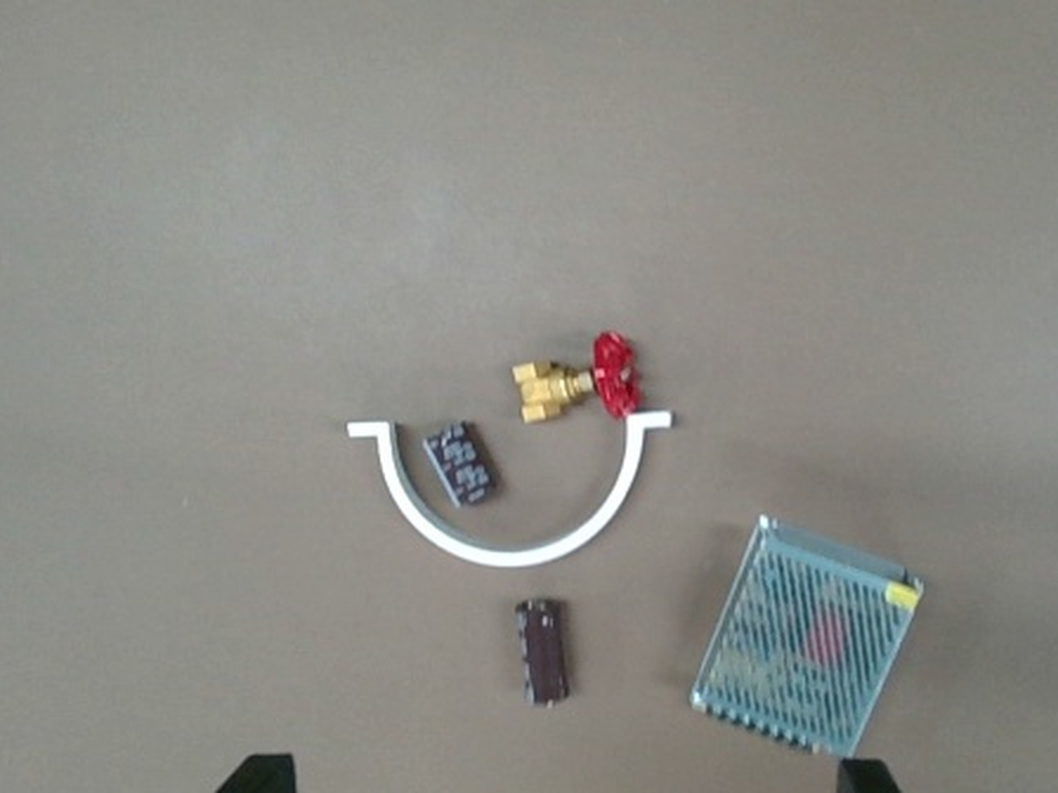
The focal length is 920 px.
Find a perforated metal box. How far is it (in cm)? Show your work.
Position in the image: (818, 612)
Opposite edges: (723, 608), (886, 671)
Apparent span = √((886 − 723)² + (671 − 608)²) = 175 px
Physical span ≈ 10.4 cm
Depth = focal length × physical span ÷ apparent span = 920 × 10.4 ÷ 175 = 54.7 cm
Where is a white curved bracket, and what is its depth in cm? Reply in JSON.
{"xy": [440, 534], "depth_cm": 56.7}
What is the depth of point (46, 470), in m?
0.60
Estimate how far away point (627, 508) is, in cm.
58.1
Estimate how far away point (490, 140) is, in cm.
55.7
